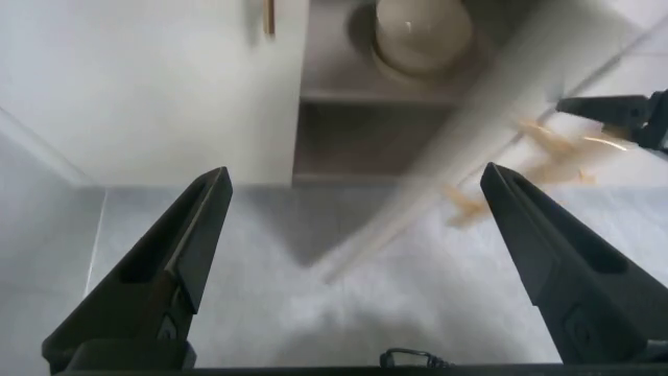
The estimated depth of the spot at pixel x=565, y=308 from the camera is 8.8 cm.
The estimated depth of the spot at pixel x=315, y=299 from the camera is 78.4 cm.
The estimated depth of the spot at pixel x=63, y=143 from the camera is 49.6 cm.
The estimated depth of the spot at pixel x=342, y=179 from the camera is 79.5 cm.
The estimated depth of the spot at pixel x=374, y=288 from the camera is 81.5 cm.
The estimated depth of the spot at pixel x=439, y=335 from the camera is 78.9 cm.
